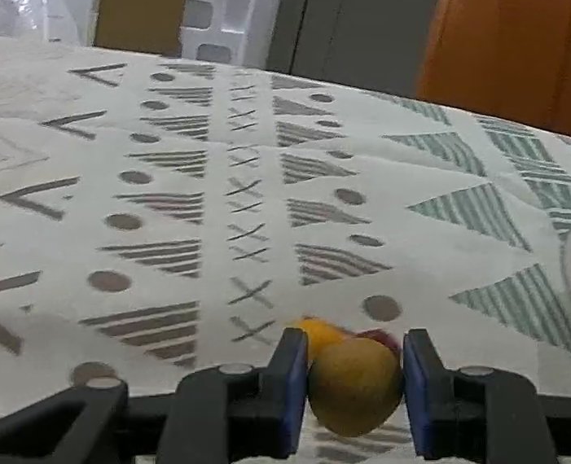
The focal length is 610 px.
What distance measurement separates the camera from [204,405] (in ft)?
0.299

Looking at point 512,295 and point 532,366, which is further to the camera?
point 512,295

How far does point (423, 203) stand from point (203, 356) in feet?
0.608

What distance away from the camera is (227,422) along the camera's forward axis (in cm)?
8.9

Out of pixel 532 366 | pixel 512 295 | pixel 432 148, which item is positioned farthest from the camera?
pixel 432 148

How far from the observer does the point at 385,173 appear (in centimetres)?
39.1

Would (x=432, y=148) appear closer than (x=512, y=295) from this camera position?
No

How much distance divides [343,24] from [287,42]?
16.9 cm

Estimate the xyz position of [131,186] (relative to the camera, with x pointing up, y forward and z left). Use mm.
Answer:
(24, 331, 86)

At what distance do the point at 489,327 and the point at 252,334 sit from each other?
118 millimetres

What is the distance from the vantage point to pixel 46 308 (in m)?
0.242

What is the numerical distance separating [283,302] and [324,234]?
0.196 ft

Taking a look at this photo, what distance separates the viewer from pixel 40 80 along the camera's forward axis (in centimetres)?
41.6

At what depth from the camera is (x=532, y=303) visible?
0.308 meters

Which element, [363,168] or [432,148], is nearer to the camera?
[363,168]

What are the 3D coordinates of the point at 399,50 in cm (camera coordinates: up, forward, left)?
(53.1, 168.9, -32.6)

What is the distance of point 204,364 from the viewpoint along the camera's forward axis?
9.64 inches

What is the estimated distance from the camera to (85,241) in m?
0.282

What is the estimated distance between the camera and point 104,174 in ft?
1.098

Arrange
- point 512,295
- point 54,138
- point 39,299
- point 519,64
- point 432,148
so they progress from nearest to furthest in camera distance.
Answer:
point 39,299, point 512,295, point 54,138, point 432,148, point 519,64

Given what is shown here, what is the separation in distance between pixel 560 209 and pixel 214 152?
0.240 m

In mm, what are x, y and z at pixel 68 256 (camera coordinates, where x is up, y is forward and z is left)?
(-12, 272, 102)

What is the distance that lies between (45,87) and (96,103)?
46 mm
